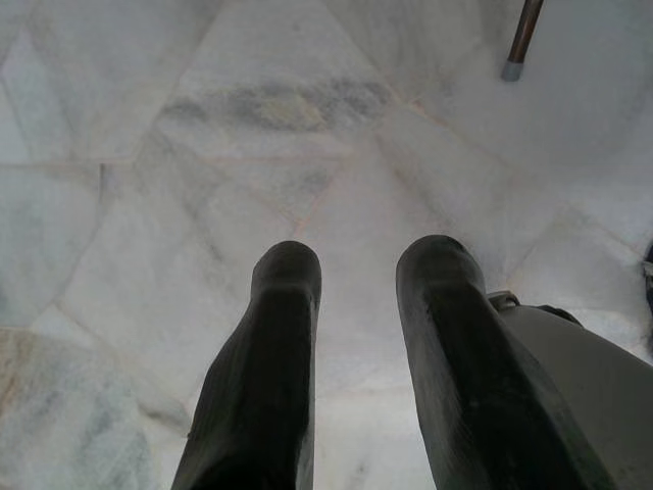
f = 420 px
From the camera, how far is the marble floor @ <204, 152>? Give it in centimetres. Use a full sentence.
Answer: The marble floor @ <204, 152> lies at roughly 67.3cm from the camera.
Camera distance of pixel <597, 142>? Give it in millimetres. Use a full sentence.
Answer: From the lens, pixel <597, 142> is about 562mm away.
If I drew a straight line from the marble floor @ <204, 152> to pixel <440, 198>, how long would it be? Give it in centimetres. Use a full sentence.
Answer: The straight-line distance between the marble floor @ <204, 152> and pixel <440, 198> is 37.1cm.
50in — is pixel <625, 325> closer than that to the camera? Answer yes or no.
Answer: Yes
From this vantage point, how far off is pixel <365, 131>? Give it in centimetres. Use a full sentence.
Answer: From where the picture was taken, pixel <365, 131> is about 62.3cm away.
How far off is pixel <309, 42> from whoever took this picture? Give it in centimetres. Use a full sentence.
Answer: Measured from the camera, pixel <309, 42> is 63.4cm away.
